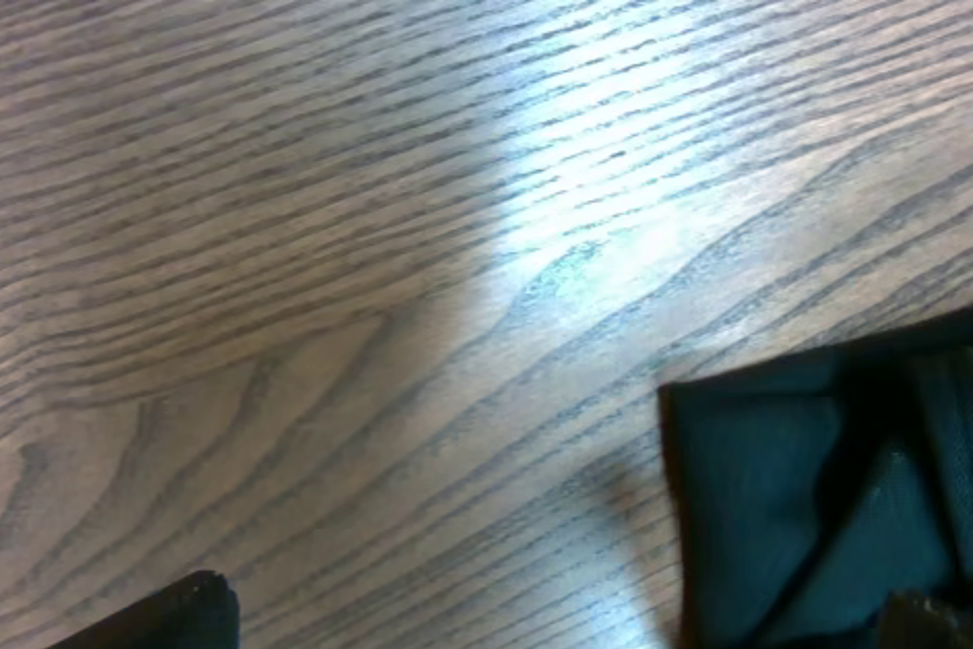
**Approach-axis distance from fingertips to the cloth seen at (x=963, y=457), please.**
~4.8 centimetres.

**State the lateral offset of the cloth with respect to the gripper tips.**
Right 8.6 centimetres.

